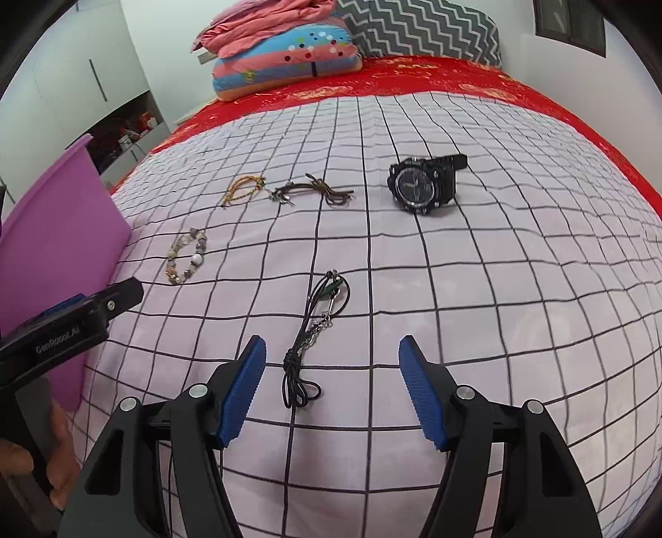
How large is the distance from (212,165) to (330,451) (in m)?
0.459

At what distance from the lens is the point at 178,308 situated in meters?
0.210

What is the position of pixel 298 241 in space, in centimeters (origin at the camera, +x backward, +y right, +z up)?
(-23.0, -3.1, 3.7)

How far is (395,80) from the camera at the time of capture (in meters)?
0.646

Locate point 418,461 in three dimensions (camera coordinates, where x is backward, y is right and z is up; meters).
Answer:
(-0.113, 0.049, -0.103)

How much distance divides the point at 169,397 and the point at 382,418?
164mm

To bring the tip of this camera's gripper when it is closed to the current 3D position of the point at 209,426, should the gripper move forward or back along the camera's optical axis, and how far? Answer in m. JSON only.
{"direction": "back", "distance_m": 0.067}

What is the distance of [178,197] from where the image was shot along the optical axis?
339 mm

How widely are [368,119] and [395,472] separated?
1.648ft

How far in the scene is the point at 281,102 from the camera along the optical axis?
624mm

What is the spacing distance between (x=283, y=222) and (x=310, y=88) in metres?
0.779

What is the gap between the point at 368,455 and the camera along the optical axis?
0.121 meters

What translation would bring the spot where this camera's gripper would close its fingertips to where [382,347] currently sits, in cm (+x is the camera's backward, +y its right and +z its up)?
(-3.0, 3.1, -0.6)

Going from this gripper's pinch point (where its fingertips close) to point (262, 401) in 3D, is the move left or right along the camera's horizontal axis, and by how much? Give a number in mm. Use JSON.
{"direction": "left", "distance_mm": 47}

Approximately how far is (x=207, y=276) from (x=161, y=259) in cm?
9.3

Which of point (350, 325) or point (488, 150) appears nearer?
point (350, 325)

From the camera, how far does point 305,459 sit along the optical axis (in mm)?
124

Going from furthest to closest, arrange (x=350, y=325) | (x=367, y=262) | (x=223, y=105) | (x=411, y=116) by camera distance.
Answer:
(x=223, y=105) > (x=411, y=116) > (x=367, y=262) > (x=350, y=325)

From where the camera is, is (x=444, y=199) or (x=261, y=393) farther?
(x=444, y=199)

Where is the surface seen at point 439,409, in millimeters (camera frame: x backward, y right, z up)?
(-69, 34, -41)

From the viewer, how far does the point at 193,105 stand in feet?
5.051

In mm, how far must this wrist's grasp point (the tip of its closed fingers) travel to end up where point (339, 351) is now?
35

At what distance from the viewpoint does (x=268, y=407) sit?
0.146 m

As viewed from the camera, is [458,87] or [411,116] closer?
[411,116]

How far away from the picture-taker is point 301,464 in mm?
122

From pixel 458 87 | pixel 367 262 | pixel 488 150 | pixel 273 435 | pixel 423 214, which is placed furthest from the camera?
pixel 458 87

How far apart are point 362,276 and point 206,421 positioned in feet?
0.505
